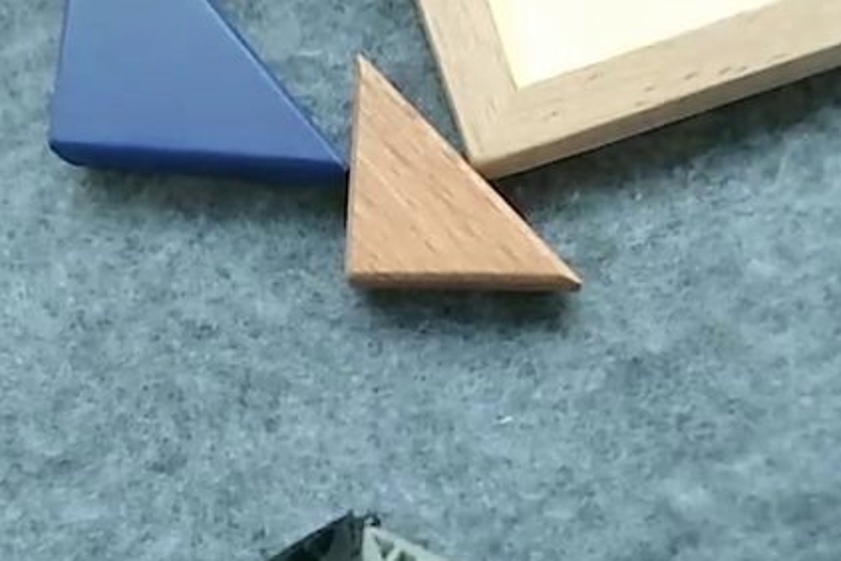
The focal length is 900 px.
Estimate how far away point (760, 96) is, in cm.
13.5
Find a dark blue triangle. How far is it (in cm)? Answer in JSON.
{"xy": [162, 74], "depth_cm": 13.7}
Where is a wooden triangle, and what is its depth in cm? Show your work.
Location: (420, 213)
Edges: (357, 283), (473, 168)
Span in the image = √((473 - 357)² + (283 - 168)²) = 163 px
Real span ≈ 2.3 cm
Depth = focal length × real span / span in the image = 900 × 2.3 / 163 = 12.7 cm
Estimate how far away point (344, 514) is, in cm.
13.7
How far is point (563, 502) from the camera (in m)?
0.132
